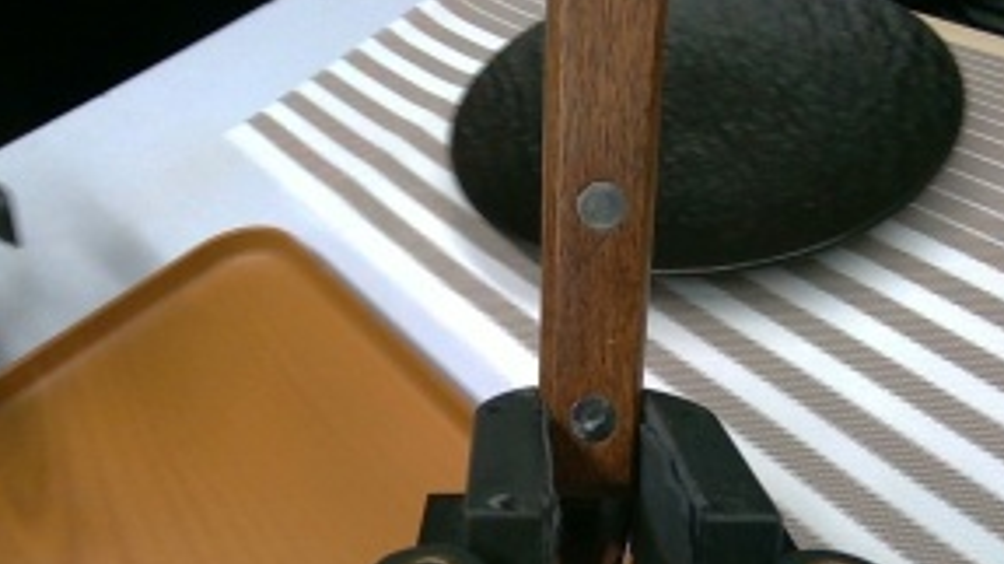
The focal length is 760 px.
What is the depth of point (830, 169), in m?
0.295
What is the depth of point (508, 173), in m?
0.325
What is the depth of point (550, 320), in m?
0.090
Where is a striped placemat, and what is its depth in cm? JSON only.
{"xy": [974, 380], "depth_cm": 24.5}
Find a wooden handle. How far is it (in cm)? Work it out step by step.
Position in the image: (603, 22)
Endpoints: (544, 232), (652, 235)
Apparent span = sqrt((652 - 544)^2 + (235 - 232)^2) = 108 px
True span: about 1.2 cm
Depth = focal length * true span / apparent span = 760 * 1.2 / 108 = 8.4 cm
